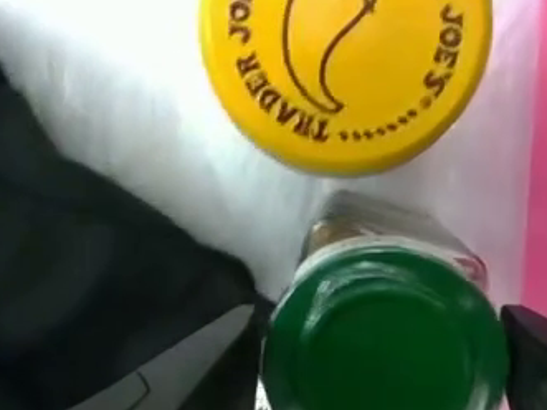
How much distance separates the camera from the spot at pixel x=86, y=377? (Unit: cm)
20.3 centimeters
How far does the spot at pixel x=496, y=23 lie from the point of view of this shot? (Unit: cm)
19.7 centimeters
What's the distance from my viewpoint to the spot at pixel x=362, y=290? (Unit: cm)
8.7 centimeters
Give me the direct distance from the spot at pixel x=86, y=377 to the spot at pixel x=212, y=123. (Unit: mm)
107 millimeters
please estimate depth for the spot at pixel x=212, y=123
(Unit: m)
0.218 meters
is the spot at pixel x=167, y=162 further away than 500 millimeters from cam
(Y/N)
N
